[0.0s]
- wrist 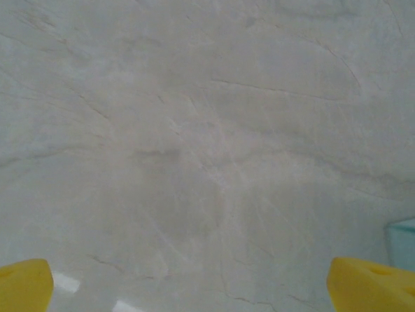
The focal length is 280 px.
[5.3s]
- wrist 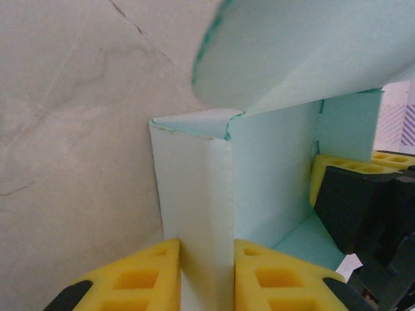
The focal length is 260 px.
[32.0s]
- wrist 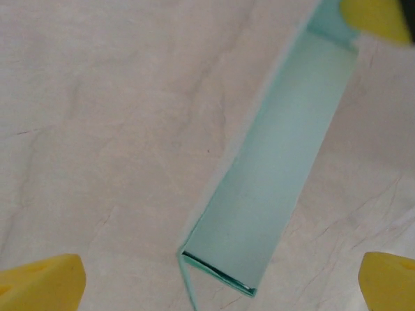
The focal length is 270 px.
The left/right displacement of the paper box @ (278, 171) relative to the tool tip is 0.03 meters to the right.
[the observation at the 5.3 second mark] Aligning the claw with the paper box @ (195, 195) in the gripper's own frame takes 0.00 meters to the left and 0.03 meters up.
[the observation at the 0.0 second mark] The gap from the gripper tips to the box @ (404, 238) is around 0.22 meters.
